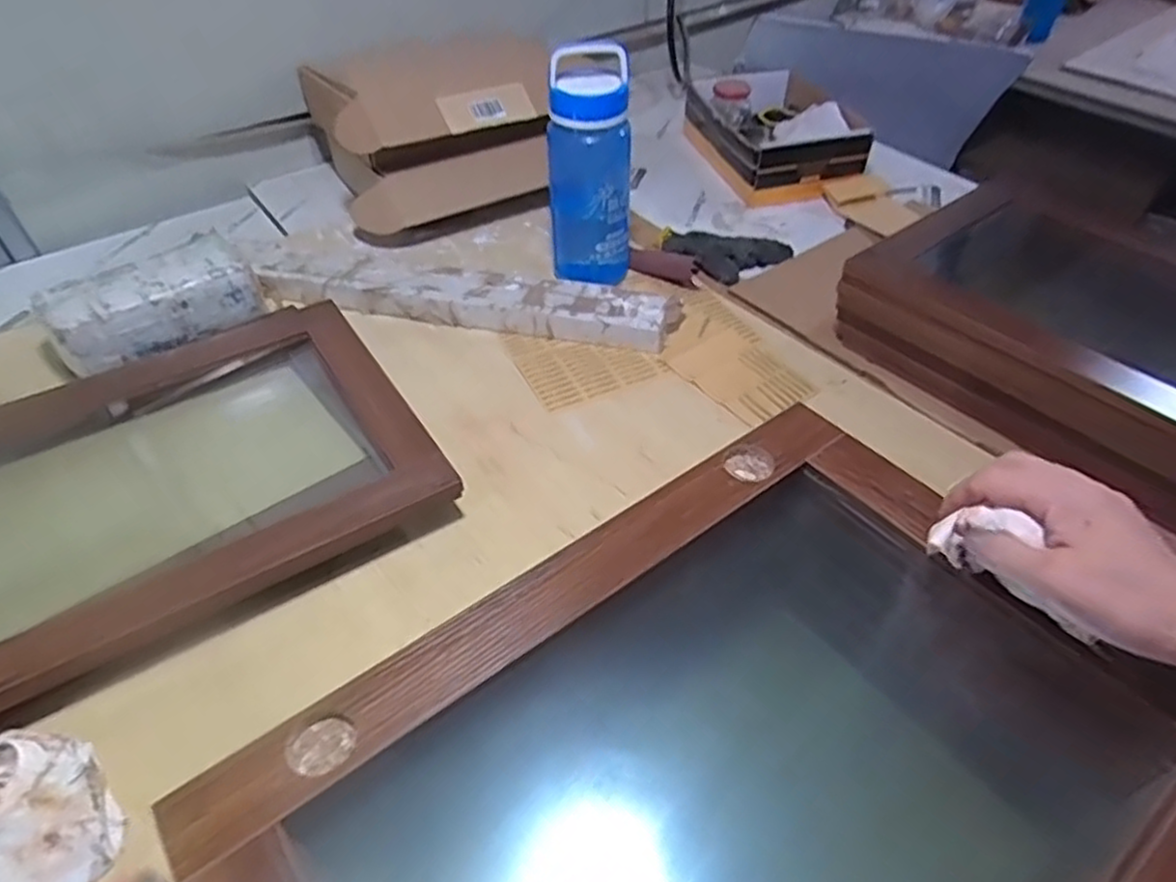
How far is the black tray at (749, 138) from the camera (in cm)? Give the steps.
Opposite edges: (687, 94), (865, 168)
True span ≈ 33.2 cm
Span in pixels = √((865 − 687)² + (168 − 94)²) = 193 px
Focal length ≈ 720 px
Depth = focal length × true span / span in pixels = 720 × 33.2 / 193 = 123.9 cm
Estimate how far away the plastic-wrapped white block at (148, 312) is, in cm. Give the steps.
Opposite edges: (50, 340), (250, 267)
True span ≈ 25.2 cm
Span in pixels = √((250 − 50)² + (340 − 267)²) = 213 px
Depth = focal length × true span / span in pixels = 720 × 25.2 / 213 = 85.2 cm
